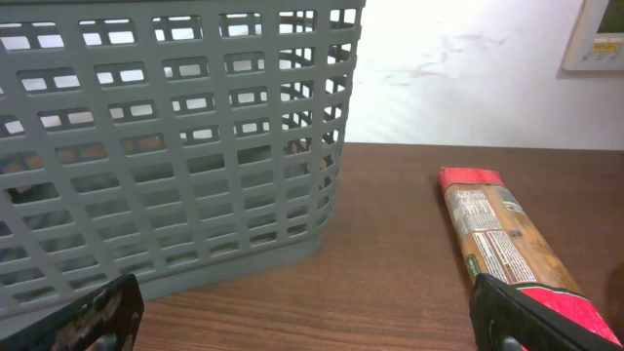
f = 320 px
Could you estimate how far the spot at pixel (36, 238) is from the camera, in inches? Use a full sentence.
From the viewpoint of this photo, the spot at pixel (36, 238) is 8.5 inches away.
Taking 20 inches as the threshold, is the spot at pixel (166, 95) beyond it from the camera?
No
Which lies at the greater depth: the spot at pixel (313, 58) or the spot at pixel (212, 239)? Use a full sentence.
In terms of distance to the camera, between the spot at pixel (313, 58) and the spot at pixel (212, 239) the larger belongs to the spot at pixel (212, 239).
